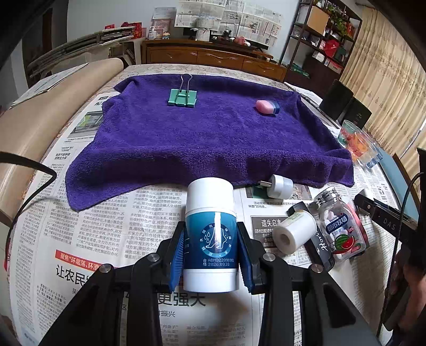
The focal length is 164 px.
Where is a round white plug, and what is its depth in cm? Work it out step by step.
Location: (278, 185)
Opposite edges: (277, 199), (284, 177)
Size in the image = √((284 − 277)² + (199 − 177)²) = 23 px
Real size ≈ 2.1 cm
Depth = focal length × real size ÷ size in the image = 164 × 2.1 ÷ 23 = 15.0 cm
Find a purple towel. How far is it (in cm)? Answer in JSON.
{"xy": [201, 139], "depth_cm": 18.4}
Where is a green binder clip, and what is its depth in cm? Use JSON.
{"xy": [182, 97], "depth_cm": 21.7}
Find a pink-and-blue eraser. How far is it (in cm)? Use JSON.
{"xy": [267, 106], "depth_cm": 23.6}
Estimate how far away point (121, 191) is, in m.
0.131
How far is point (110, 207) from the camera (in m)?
0.123
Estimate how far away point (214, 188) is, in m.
0.103
